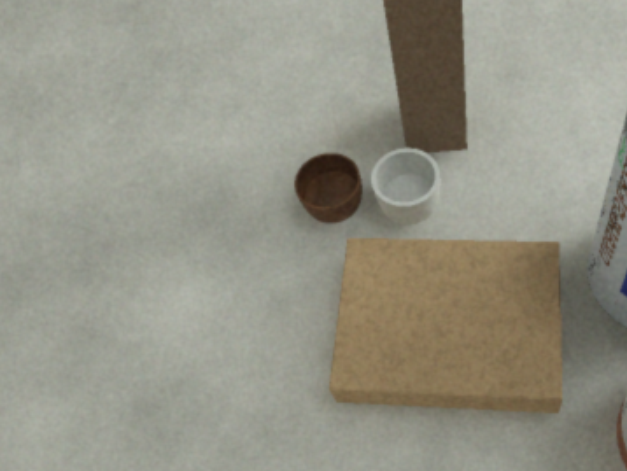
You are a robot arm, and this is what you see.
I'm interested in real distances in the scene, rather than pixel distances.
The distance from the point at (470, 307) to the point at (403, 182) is 3.5 inches.
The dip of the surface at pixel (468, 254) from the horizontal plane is 0°.
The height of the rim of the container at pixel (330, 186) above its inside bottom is 0.5 inches.
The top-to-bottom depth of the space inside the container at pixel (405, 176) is 0.7 inches.
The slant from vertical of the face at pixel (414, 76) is 0°.
